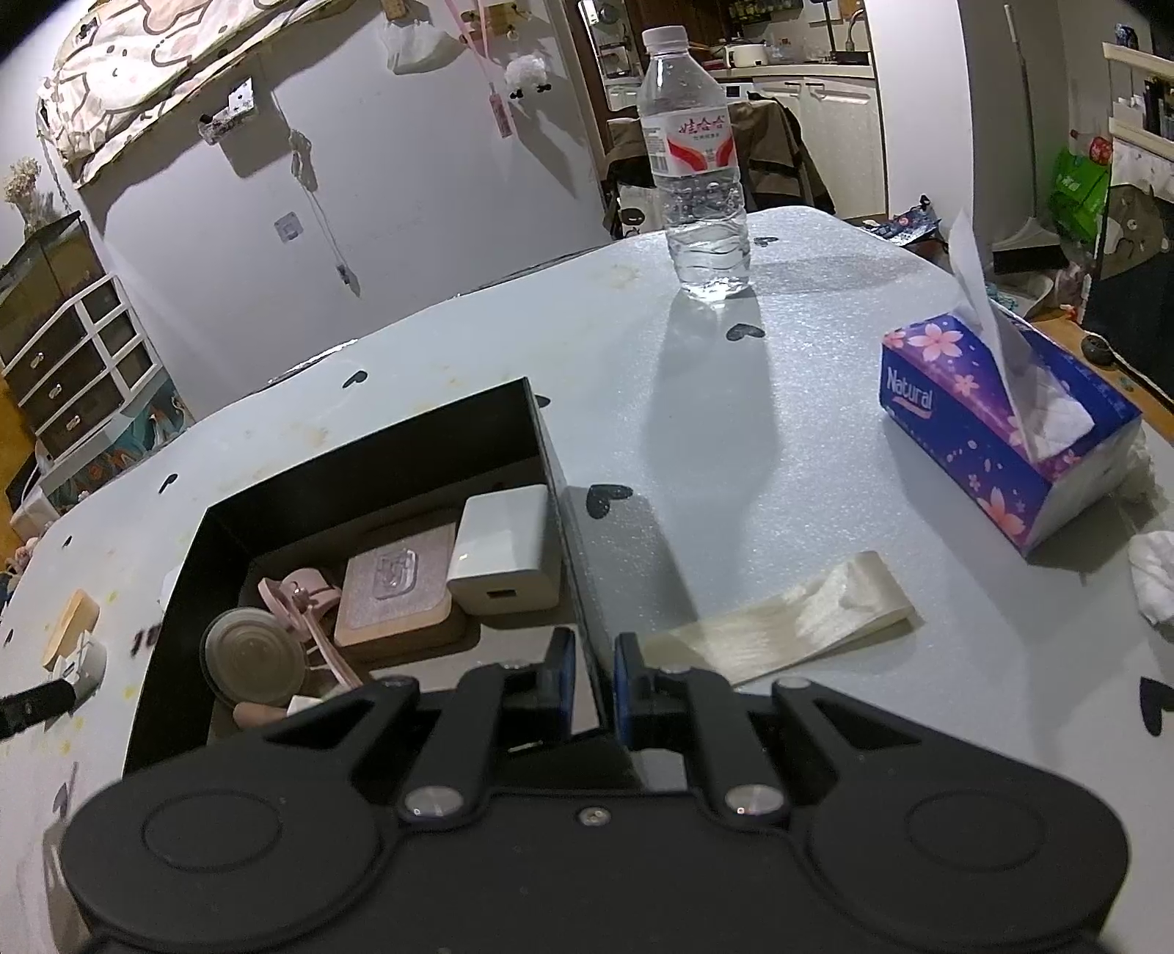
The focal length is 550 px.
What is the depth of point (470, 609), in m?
0.231
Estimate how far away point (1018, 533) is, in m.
0.178
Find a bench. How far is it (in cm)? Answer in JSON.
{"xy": [734, 412], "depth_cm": 29.7}
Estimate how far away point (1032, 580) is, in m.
0.175
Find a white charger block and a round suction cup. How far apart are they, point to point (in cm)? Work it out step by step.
White charger block: at (507, 551), depth ~ 22.1 cm
Round suction cup: at (254, 657), depth ~ 20.8 cm
Difference across the image ~ 13.1 cm
Depth difference = 22.1 - 20.8 = 1.3 cm
Total distance = sqrt(difference across the image**2 + depth difference**2) = sqrt(13.1**2 + 1.3**2) = 13.2 cm
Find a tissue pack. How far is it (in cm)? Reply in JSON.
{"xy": [1006, 434], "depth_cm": 17.1}
